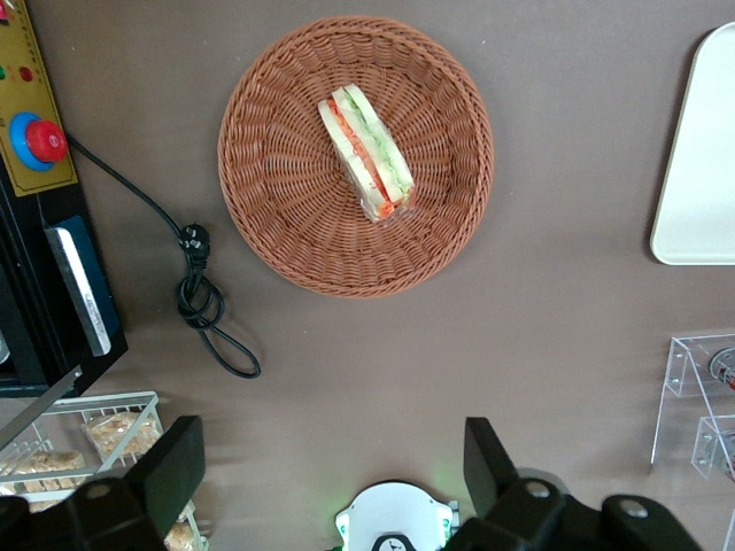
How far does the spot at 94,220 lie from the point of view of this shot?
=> 21.8 inches
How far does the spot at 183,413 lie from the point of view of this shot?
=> 26.1 inches
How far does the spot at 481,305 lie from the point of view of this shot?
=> 23.3 inches
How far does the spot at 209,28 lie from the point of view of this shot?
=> 18.7 inches
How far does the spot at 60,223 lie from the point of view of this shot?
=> 18.9 inches
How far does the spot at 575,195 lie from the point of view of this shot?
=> 21.1 inches
